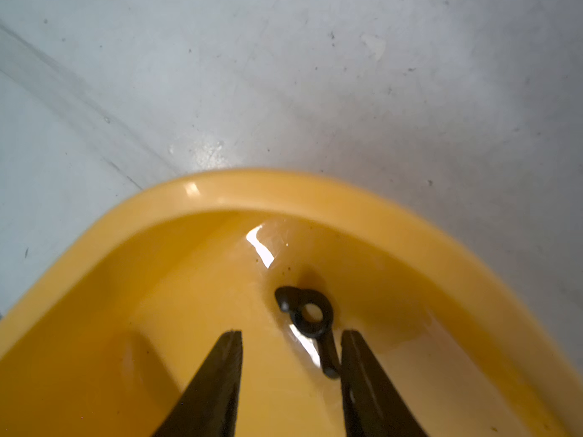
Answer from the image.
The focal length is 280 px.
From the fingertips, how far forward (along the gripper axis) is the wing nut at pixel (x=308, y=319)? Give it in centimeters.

1.3

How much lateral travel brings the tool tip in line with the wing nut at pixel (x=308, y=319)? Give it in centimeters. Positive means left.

-0.5

